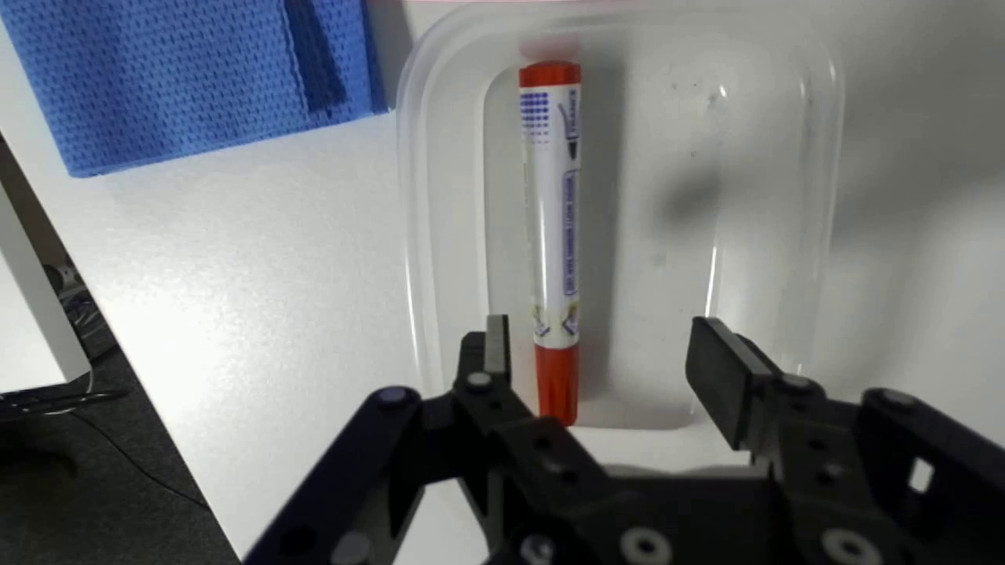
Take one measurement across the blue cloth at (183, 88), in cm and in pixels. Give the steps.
Real size ≈ 12.5 cm
Edges: (33, 88), (381, 88)
Size in pixels = 381 - 33 = 348 px
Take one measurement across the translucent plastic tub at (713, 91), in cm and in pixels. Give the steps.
Real size ≈ 15.6 cm
Edges: (408, 215), (831, 215)
Size in pixels = 831 - 408 = 423 px
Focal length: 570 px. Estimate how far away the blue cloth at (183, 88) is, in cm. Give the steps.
Distance from the camera = focal length · real size / size in pixels = 570 · 12.5 / 348 = 20.5 cm
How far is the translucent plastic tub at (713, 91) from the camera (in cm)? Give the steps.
Distance from the camera = focal length · real size / size in pixels = 570 · 15.6 / 423 = 21.0 cm
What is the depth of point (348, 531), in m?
0.082
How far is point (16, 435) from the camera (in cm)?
146.8
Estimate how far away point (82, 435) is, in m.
1.446
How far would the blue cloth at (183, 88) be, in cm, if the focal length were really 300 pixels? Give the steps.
Distance from the camera = focal length · real size / size in pixels = 300 · 12.5 / 348 = 10.8 cm
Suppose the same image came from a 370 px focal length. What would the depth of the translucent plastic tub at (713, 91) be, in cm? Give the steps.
Distance from the camera = focal length · real size / size in pixels = 370 · 15.6 / 423 = 13.6 cm
